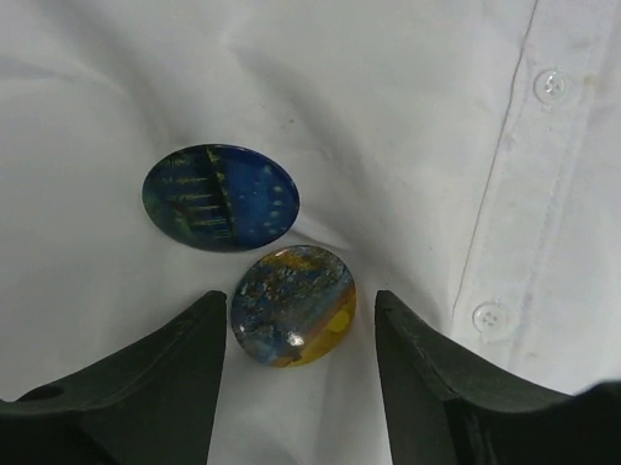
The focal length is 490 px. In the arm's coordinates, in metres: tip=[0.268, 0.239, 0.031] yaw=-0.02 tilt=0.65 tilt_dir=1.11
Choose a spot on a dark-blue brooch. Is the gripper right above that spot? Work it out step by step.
Dark-blue brooch: at (221, 197)
Where the gripper would land: (299, 302)
Gap right in the picture ≈ -0.021 m
Gap up in the picture ≈ 0.035 m
Picture right, in the arm's axes = (cos(yaw), sin(yaw)) = (cos(-0.02), sin(-0.02)) = (1.000, -0.020)
Picture up, in the arm's axes = (-sin(yaw), cos(yaw)) = (0.020, 1.000)
Move = gap right · picture right + gap up · picture up = -0.021 · (1.000, -0.020) + 0.035 · (0.020, 1.000) = (-0.020, 0.035) m
Goal = tip + move = (0.268, 0.239) + (-0.020, 0.035) = (0.248, 0.274) m
Distance to move = √((-0.020)² + 0.035²) = 0.040 m
Lined up (within 0.02 m)? 0.040 ≥ 0.02, so no
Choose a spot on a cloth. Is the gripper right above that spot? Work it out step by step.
Cloth: at (69, 64)
Where the gripper would land: (299, 302)
Gap right in the picture ≈ -0.056 m
Gap up in the picture ≈ 0.070 m
Picture right, in the arm's axes = (cos(yaw), sin(yaw)) = (cos(-0.02), sin(-0.02)) = (1.000, -0.020)
Picture up, in the arm's axes = (-sin(yaw), cos(yaw)) = (0.020, 1.000)
Move = gap right · picture right + gap up · picture up = -0.056 · (1.000, -0.020) + 0.070 · (0.020, 1.000) = (-0.055, 0.071) m
Goal = tip + move = (0.268, 0.239) + (-0.055, 0.071) = (0.213, 0.310) m
Distance to move = √((-0.055)² + 0.071²) = 0.090 m
Lined up (within 0.02 m)? 0.090 ≥ 0.02, so no
